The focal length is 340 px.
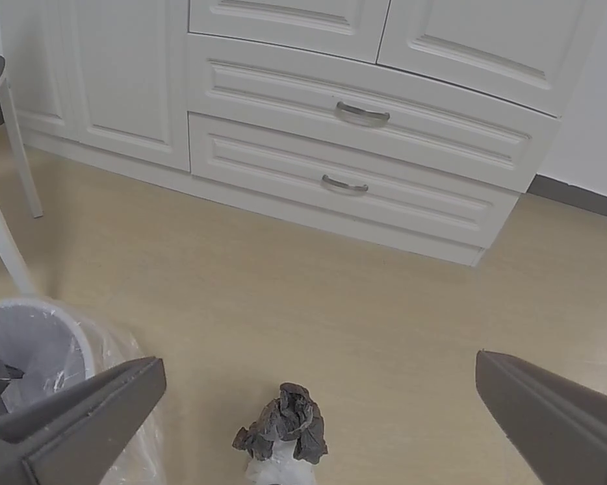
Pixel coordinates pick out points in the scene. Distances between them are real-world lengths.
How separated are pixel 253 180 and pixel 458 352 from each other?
2.029 feet

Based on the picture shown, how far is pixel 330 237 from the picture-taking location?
88.1 centimetres

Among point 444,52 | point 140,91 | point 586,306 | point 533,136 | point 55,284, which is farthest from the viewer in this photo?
point 586,306

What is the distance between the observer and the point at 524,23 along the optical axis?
0.455 metres

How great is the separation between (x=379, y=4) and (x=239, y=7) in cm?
27.4

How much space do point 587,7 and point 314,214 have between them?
0.755 metres

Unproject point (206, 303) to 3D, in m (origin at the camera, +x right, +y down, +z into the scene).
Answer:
(-0.196, 0.127, 0.681)

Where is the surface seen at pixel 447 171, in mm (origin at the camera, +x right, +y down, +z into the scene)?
(310, -148, 675)

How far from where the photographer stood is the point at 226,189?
0.884m

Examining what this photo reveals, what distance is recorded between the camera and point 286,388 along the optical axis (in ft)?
1.366

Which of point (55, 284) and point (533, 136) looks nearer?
point (533, 136)

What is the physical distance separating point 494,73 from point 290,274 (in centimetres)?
60.0

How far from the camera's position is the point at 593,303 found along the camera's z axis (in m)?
0.802

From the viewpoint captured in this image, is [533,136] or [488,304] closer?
[533,136]

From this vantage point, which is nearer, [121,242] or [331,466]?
[331,466]

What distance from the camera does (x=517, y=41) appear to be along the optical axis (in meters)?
0.478

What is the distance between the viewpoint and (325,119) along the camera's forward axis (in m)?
0.668

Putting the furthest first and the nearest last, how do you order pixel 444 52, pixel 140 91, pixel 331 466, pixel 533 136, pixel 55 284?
pixel 140 91 > pixel 55 284 > pixel 533 136 > pixel 444 52 > pixel 331 466

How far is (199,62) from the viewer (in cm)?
64.4

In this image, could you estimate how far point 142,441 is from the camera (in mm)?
320

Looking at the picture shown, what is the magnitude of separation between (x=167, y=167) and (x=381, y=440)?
0.815 meters

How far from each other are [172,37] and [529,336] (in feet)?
3.509

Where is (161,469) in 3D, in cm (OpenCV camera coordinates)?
(-15.5, 25.3, 32.5)
